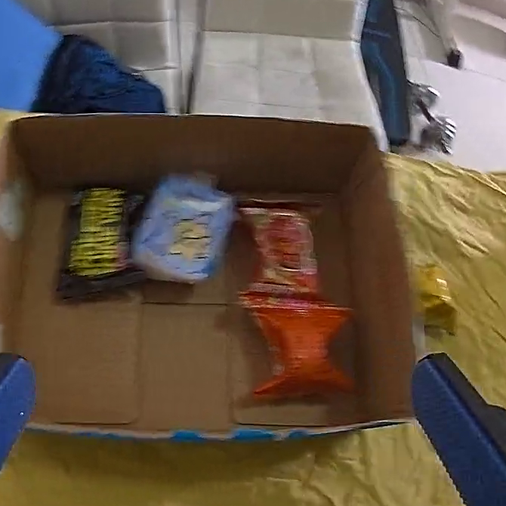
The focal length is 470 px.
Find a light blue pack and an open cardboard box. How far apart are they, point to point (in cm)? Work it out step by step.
Light blue pack: at (184, 228), depth ≈ 40.1 cm
Open cardboard box: at (395, 281), depth ≈ 34.0 cm
Difference in the image plane ≈ 17.0 cm
Depth difference = 40.1 - 34.0 = 6.1 cm
Distance = √(difference in the image plane² + depth difference²) = √(17.0² + 6.1²) = 18.1 cm
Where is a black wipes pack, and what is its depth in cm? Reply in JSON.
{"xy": [97, 240], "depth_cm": 40.1}
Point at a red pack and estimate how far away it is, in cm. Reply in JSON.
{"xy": [282, 248], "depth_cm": 40.0}
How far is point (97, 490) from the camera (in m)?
0.323
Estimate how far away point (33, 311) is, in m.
0.391
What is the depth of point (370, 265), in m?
0.389
